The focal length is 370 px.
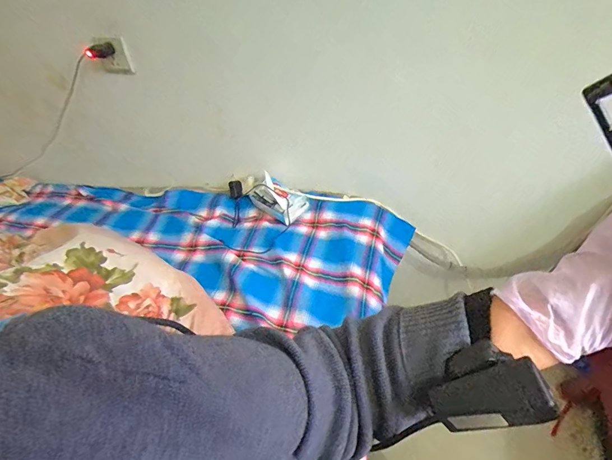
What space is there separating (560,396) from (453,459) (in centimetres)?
38.9

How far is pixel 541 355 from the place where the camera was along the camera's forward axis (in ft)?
0.831

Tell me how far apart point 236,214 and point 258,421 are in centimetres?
85.0

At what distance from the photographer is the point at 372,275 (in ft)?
2.799

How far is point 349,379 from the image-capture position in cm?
28.2

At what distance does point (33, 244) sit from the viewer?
88.3cm

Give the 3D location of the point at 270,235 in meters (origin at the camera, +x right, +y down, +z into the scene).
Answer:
(-0.089, 0.015, 0.937)

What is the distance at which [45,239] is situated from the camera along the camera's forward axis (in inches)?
35.38

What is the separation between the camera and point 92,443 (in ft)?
0.475

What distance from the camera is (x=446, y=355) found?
264mm

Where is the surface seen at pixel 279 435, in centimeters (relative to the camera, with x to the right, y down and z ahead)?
(-1.6, 12.4, 22.5)

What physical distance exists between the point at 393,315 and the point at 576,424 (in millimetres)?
1139

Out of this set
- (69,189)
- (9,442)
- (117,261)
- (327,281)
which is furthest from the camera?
(69,189)

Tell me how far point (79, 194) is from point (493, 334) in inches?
48.66

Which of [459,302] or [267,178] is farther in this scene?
[267,178]

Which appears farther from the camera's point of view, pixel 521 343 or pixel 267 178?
pixel 267 178

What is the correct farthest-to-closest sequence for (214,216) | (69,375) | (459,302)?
(214,216)
(459,302)
(69,375)

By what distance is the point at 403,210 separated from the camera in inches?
39.40

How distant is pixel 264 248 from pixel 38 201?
80.1cm

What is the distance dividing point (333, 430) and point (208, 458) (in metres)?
0.132

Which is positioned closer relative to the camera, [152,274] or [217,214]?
[152,274]

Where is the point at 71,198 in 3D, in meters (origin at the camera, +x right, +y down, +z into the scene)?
(-0.730, -0.097, 1.152)

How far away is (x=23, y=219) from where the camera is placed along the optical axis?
43.12 inches
